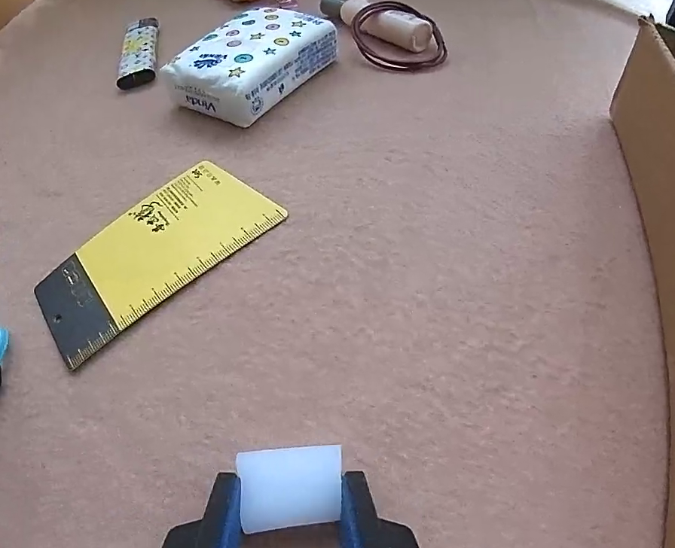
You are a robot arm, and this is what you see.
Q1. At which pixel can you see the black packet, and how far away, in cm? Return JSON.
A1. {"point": null, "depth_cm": null}

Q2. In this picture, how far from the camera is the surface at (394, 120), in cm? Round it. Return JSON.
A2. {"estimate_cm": 21}

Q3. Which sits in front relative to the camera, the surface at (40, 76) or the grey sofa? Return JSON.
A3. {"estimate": null}

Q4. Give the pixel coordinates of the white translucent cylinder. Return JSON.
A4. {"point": [288, 487]}

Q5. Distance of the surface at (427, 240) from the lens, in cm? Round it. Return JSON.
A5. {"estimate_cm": 17}

